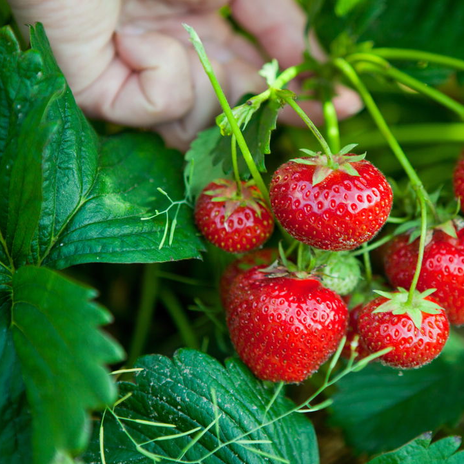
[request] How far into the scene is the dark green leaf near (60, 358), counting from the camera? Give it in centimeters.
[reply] About 19.7 cm
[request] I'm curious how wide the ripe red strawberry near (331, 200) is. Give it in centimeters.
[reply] About 2.9 cm
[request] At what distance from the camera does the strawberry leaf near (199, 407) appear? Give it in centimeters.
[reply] About 23.0 cm
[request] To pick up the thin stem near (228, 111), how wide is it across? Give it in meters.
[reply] About 0.002 m
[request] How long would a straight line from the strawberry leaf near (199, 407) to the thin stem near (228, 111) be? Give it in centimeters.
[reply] About 7.6 cm
